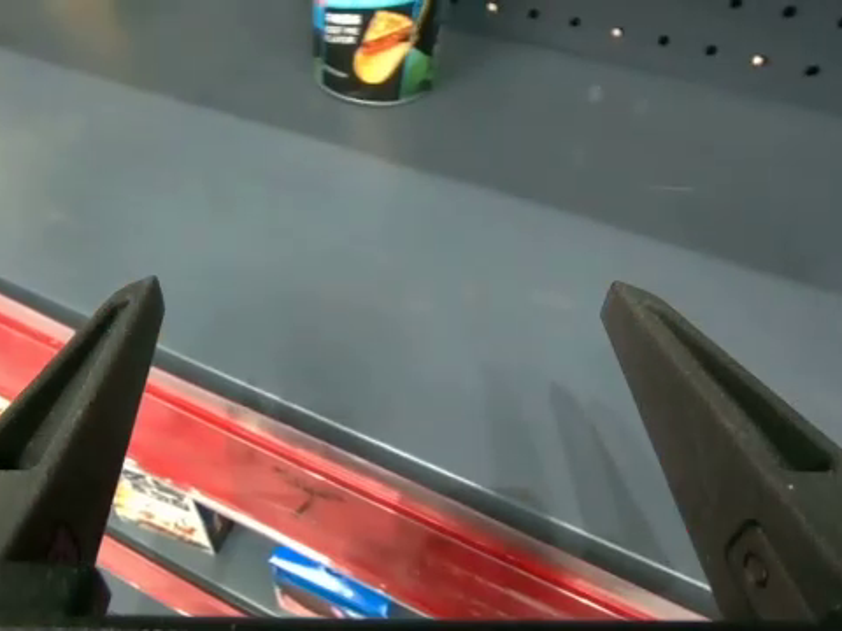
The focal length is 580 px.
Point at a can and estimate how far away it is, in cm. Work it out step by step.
Position in the image: (374, 34)
Opposite edges: (314, 52), (434, 52)
Span in pixels = 434 − 314 = 120 px
Real span ≈ 5.9 cm
Depth = focal length × real span ÷ span in pixels = 580 × 5.9 ÷ 120 = 28.5 cm
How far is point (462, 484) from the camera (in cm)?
16.5
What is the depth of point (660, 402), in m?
0.101
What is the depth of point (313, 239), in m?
0.223
